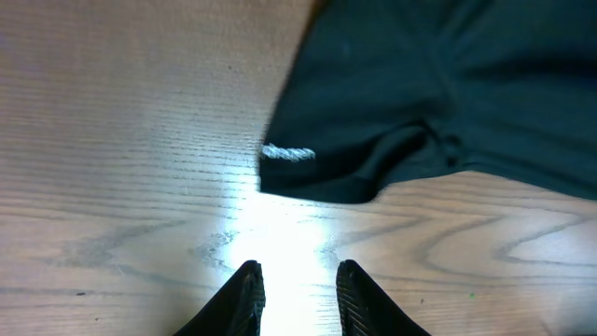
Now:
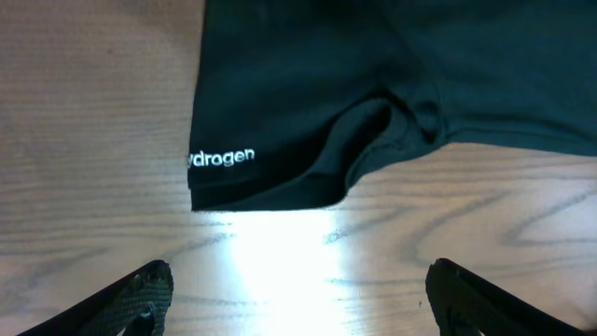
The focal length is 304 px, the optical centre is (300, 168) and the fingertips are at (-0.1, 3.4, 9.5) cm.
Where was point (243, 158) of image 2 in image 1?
[307, 157]
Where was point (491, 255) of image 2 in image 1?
[483, 266]
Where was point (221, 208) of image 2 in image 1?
[281, 193]
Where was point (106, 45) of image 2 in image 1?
[228, 63]
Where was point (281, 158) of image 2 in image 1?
[333, 160]
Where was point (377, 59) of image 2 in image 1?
[421, 97]
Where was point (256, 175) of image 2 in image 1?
[313, 170]
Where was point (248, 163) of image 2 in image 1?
[309, 161]
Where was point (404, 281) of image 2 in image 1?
[413, 280]
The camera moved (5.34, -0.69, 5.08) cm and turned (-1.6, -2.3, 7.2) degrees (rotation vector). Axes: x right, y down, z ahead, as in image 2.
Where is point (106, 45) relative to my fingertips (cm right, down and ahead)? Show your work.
Same point in image 1: (228, 63)
Lens distortion: small
Without the rotation = (228, 63) rotated by (1.6, 2.3, -7.2) degrees = (227, 64)
Parallax in x = 227 - 106 = 121 px
Pixels from centre = 227 - 300 = -73 px
Depth = (focal length · move right - pixels from centre · move ahead) / parallax = (304 · 5.34 - (-73) · 5.08) / 121 = (1623.36 - (-370.84)) / 121 = 1994.2 / 121 = 16.5 cm
Right of the camera = (x - centre x) · depth / focal length = (106 - 300) · 16.5 / 304 = -10.5 cm
Down from the camera = (y - centre y) · depth / focal length = (45 - 168) · 16.5 / 304 = -6.7 cm
Offset = (right, down, depth) - fingertips = (-10.5, -6.7, 16.5) - (-0.1, 3.4, 9.5) = (-10.4, -10.1, 7.0) cm
Between the fingers? no
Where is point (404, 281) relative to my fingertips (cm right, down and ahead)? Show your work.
Same point in image 1: (413, 280)
Lens distortion: small
Without the rotation = (413, 280) rotated by (1.6, 2.3, -7.2) degrees = (439, 256)
Parallax in x = 439 - 404 = 35 px
Pixels from centre = 439 - 300 = 139 px
Depth = (focal length · move right - pixels from centre · move ahead) / parallax = (304 · 5.34 - 139 · 5.08) / 35 = (1623.36 - 706.12) / 35 = 917.24 / 35 = 26.2 cm
Right of the camera = (x - centre x) · depth / focal length = (404 - 300) · 26.2 / 304 = 9.0 cm
Down from the camera = (y - centre y) · depth / focal length = (281 - 168) · 26.2 / 304 = 9.7 cm
Offset = (right, down, depth) - fingertips = (9.0, 9.7, 26.2) - (-0.1, 3.4, 9.5) = (9.1, 6.3, 16.7) cm
Between the fingers? no
